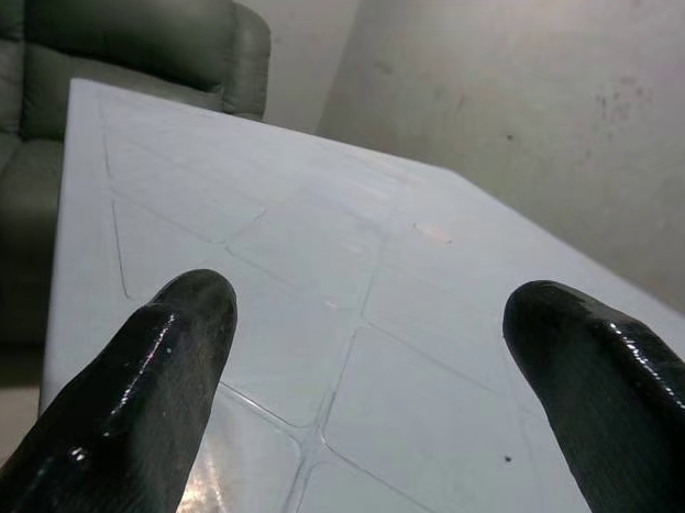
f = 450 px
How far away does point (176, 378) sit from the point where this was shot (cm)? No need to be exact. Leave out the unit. 7
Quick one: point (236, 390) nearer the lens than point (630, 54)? yep
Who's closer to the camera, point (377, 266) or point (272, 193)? point (377, 266)
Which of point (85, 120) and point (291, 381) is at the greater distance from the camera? point (85, 120)
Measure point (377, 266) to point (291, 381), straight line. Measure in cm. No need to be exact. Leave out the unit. 19
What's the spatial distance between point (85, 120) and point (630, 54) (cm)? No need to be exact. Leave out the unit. 102
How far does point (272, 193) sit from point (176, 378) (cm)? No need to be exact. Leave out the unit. 42
